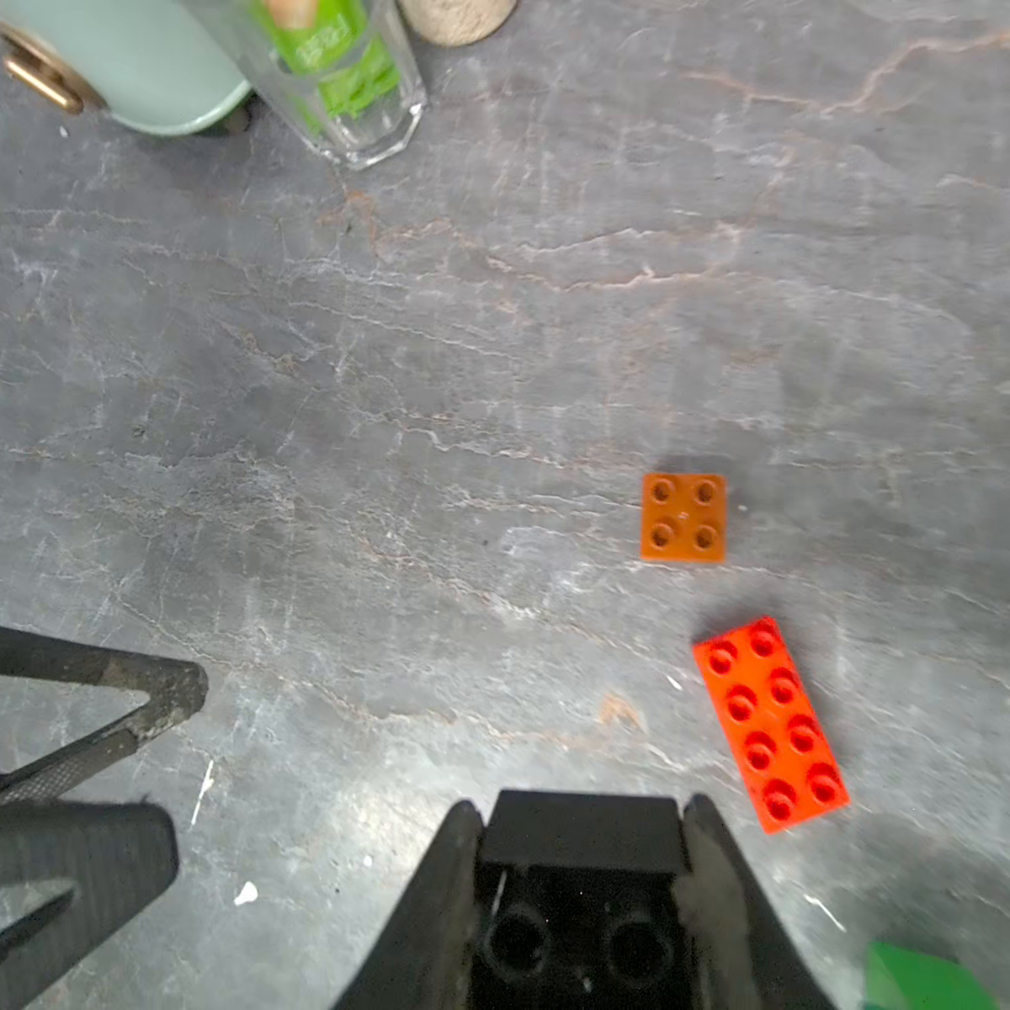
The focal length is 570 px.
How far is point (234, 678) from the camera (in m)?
0.253
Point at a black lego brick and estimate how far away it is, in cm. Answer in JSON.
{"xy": [581, 843], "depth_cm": 8.6}
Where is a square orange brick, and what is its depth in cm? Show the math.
Location: (682, 519)
Opposite edges: (640, 516), (726, 519)
Apparent size = √((726 - 640)² + (519 - 516)²) = 86 px
Physical size ≈ 3.2 cm
Distance from the camera = focal length × physical size / apparent size = 570 × 3.2 / 86 = 21.2 cm
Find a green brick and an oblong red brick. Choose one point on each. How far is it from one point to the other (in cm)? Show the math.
Green brick: pixel (917, 978), depth ≈ 18.7 cm
Oblong red brick: pixel (770, 725), depth ≈ 20.2 cm
Offset across the image ≈ 8.4 cm
Depth offset = 20.2 - 18.7 = 1.5 cm
Straight-line distance = √(offset across the image² + depth offset²) = √(8.4² + 1.5²) = 8.5 cm
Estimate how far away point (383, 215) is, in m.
0.277
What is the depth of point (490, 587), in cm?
24.3
